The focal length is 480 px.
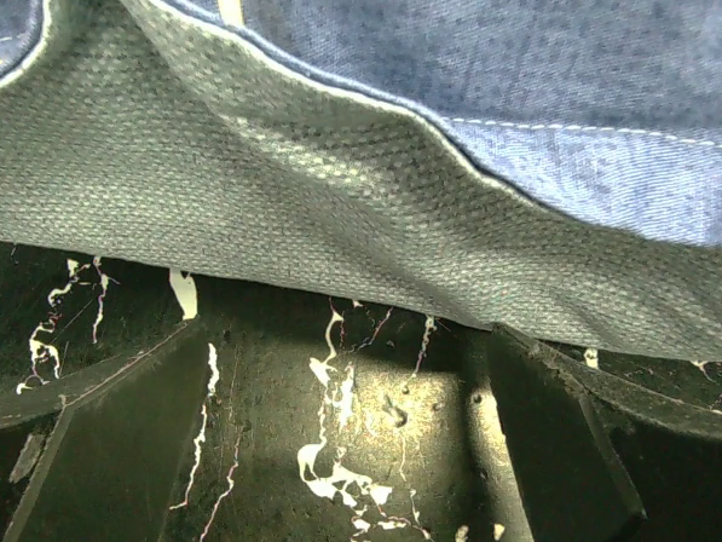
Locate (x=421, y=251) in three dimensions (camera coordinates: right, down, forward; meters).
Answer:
(0.015, -0.005, 0.122)

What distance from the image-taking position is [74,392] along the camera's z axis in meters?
0.088

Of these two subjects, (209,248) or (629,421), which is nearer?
(629,421)

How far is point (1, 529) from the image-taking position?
0.066 metres

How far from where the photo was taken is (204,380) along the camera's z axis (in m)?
0.155

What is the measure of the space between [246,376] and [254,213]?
2.37 inches

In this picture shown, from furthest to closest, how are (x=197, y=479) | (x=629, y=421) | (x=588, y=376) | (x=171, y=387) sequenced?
1. (x=197, y=479)
2. (x=171, y=387)
3. (x=588, y=376)
4. (x=629, y=421)

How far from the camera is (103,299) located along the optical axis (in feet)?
0.537

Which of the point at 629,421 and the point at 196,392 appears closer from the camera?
the point at 629,421

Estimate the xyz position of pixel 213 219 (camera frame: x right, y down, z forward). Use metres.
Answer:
(-0.040, -0.014, 0.129)

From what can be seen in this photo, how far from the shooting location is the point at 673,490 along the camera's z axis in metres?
0.065

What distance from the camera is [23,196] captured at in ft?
0.410

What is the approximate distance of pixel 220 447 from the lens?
0.483ft

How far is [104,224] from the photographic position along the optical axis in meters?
0.131

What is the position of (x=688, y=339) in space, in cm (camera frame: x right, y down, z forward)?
(9.2, 1.9, 13.3)

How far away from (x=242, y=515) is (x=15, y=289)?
112mm

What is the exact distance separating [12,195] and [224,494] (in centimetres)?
10.4

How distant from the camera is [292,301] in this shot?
0.550ft

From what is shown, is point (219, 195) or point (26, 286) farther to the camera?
point (26, 286)

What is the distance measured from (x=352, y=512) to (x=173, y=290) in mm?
95

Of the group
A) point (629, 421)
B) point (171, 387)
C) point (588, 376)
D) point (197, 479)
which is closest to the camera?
point (629, 421)

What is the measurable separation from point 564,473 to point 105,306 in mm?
149
